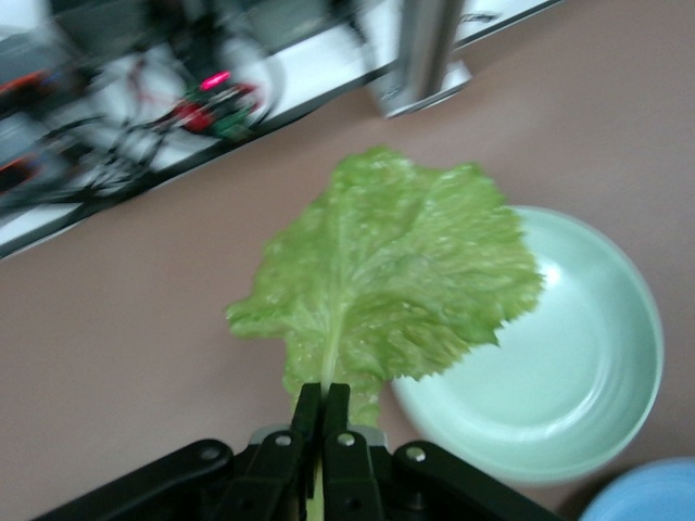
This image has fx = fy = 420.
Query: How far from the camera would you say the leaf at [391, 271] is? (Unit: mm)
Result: 167 mm
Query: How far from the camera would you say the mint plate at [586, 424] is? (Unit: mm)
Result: 301 mm
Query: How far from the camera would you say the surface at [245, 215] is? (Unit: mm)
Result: 365 mm
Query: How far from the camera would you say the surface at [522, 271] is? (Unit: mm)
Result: 174 mm
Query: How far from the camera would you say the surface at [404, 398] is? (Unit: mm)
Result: 308 mm
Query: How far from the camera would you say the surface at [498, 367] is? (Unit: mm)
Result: 317 mm
